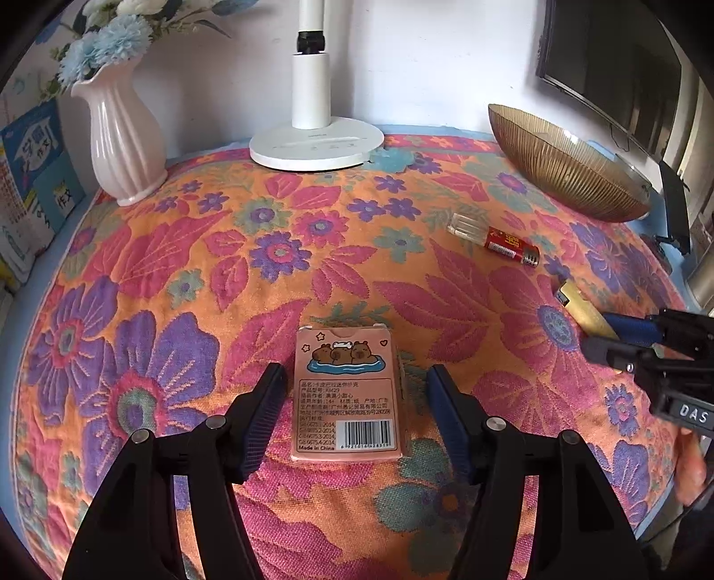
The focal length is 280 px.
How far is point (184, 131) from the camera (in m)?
0.298
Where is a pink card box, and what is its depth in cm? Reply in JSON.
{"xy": [347, 392], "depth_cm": 11.3}
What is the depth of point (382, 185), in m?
0.230
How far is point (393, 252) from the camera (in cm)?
17.7
